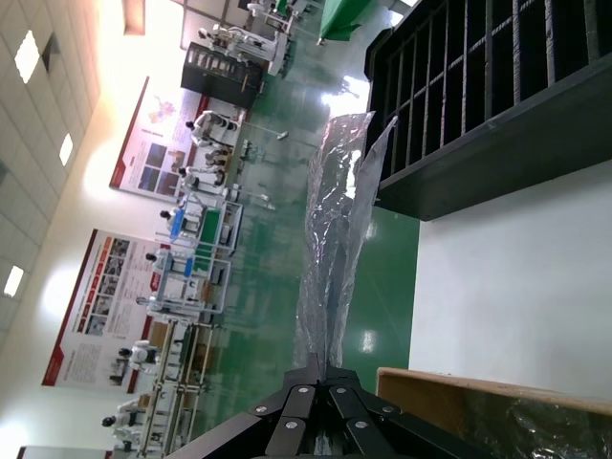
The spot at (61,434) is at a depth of 640cm.
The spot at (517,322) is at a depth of 47cm.
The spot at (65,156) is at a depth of 700cm.
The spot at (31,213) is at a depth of 623cm.
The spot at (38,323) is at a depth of 662cm.
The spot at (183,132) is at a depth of 816cm.
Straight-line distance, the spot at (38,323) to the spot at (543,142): 817cm.
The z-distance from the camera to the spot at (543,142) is 40cm.
